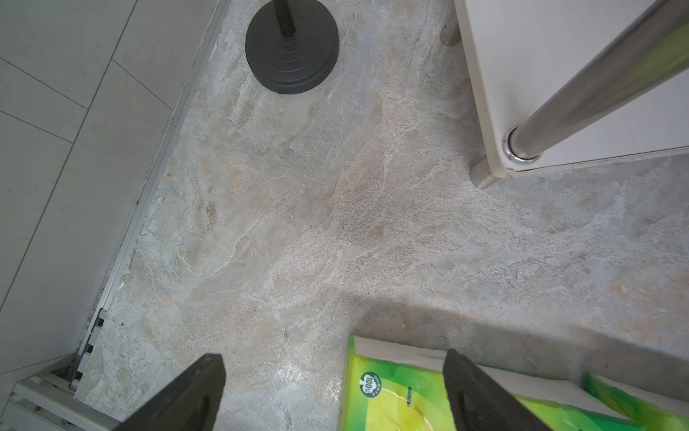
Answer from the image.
- How far left or right should I steer the arm to line up with the black stand near 293,38 (inches)? No need to be exact.
- Left 2 inches
- Tool tip moves 20 inches along its heading. Still short of the black stand near 293,38 afterwards? Reply YES or NO.
- NO
- Find the gripper-frame vertical offset from the pointing axis to the black stand near 293,38. Use inches. No need to be exact.
- Up 6 inches
